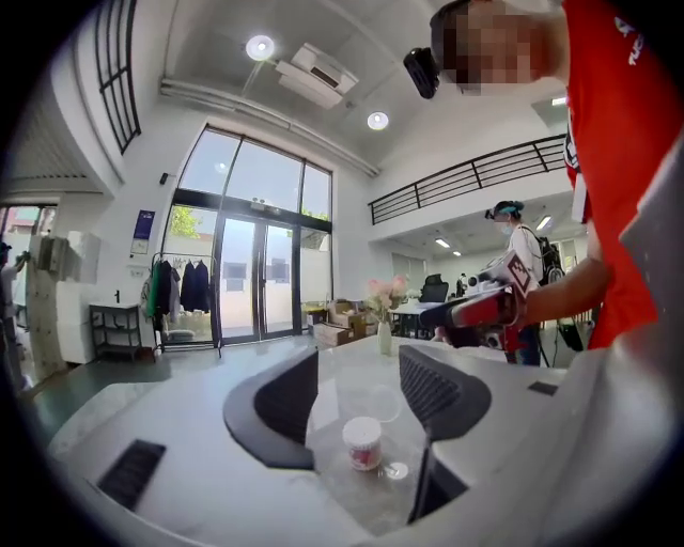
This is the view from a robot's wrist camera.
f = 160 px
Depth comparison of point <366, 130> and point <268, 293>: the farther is point <366, 130>.
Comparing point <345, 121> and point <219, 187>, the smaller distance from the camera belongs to point <219, 187>.
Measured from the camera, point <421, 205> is 11.2 feet away.
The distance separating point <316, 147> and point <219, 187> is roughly 8.0 feet.
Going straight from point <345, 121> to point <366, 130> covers 2.2 feet.
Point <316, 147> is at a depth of 11.1 feet.
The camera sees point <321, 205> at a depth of 12.3 feet.
